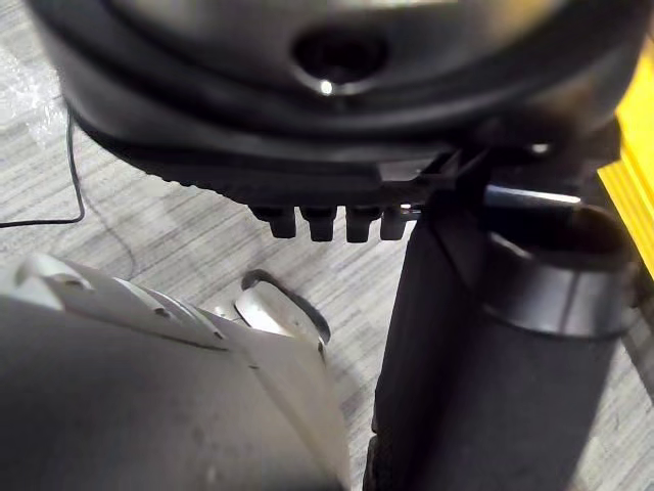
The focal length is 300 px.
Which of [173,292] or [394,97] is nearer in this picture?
[394,97]

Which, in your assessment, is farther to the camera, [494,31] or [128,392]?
[128,392]

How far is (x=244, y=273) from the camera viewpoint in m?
0.562

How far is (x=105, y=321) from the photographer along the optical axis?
9.6cm

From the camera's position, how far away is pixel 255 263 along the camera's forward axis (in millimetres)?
565

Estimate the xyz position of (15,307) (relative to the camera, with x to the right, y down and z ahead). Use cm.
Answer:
(-8.1, 1.1, 7.5)

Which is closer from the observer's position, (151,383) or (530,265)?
(530,265)

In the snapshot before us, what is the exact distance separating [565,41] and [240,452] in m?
0.128

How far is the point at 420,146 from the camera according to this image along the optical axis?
0.048 m

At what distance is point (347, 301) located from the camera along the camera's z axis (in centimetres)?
60.5

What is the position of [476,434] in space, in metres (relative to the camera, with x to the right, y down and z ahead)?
(0.021, 0.027, 0.048)

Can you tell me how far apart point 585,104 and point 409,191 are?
0.036 m

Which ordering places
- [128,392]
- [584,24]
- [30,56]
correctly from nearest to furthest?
[584,24] < [128,392] < [30,56]

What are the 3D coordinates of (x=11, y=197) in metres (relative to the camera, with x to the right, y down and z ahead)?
(-0.539, -0.105, 0.488)

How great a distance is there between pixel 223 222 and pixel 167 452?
1.695 feet

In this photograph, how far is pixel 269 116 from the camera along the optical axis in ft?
0.149

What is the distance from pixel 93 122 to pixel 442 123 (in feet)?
0.189

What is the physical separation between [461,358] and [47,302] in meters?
0.117

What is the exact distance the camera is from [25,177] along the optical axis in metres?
0.491

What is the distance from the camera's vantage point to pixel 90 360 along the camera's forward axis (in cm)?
7.8

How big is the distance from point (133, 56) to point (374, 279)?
58.5 cm

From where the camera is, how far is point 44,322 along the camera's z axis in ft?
0.254

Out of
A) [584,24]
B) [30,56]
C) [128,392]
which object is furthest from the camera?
[30,56]
